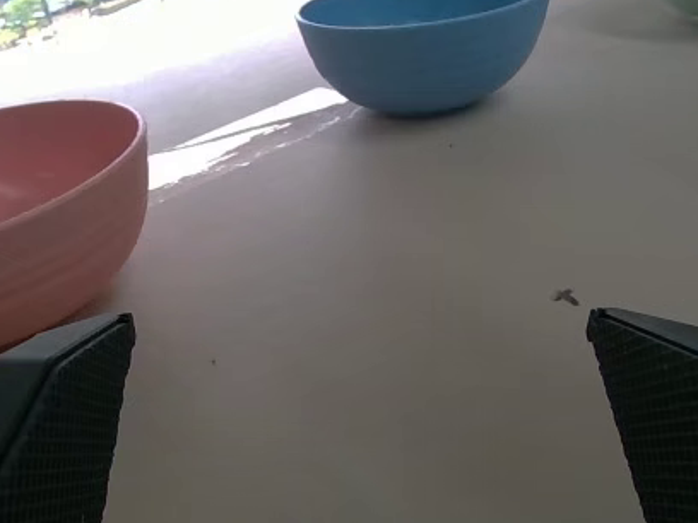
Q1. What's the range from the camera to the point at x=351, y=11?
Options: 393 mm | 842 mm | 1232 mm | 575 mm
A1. 393 mm

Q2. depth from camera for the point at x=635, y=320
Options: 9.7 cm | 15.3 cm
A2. 9.7 cm

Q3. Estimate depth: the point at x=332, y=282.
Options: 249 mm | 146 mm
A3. 249 mm

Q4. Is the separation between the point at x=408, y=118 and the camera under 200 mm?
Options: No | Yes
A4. No

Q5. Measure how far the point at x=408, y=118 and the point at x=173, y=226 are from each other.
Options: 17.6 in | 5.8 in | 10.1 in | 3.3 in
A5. 5.8 in

